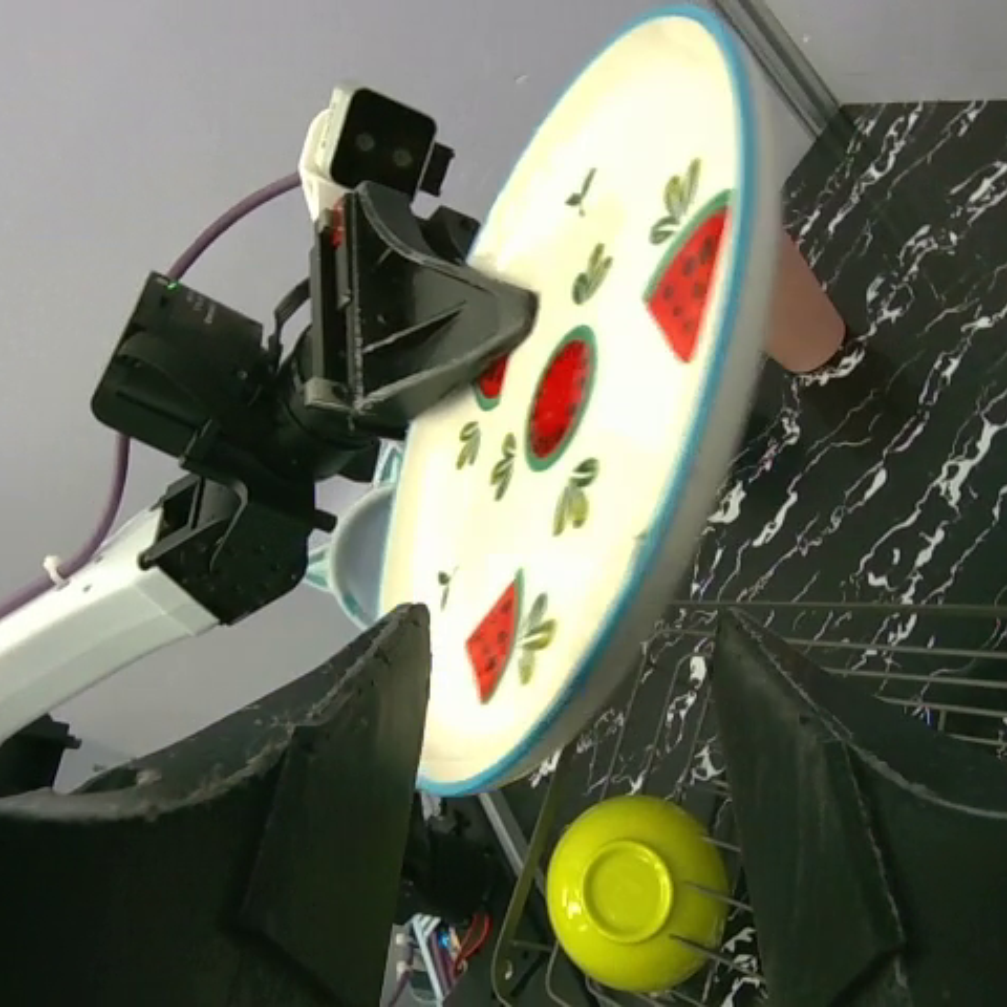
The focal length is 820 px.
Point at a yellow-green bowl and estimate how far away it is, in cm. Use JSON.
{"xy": [636, 880], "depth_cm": 45.1}
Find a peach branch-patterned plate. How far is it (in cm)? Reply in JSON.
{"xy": [556, 487], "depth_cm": 21.2}
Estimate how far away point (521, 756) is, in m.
0.165
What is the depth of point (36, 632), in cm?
41.0
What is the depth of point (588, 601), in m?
0.175
